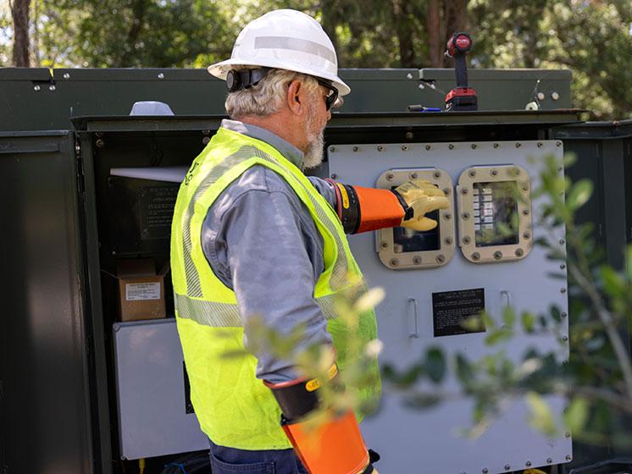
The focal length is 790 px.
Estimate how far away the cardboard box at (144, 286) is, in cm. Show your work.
Edges: (141, 259), (141, 320)
True size ≈ 22.3 cm
Apparent size = 320 - 259 = 61 px
Distance from the camera = focal length × true size / apparent size = 790 × 22.3 / 61 = 288.8 cm
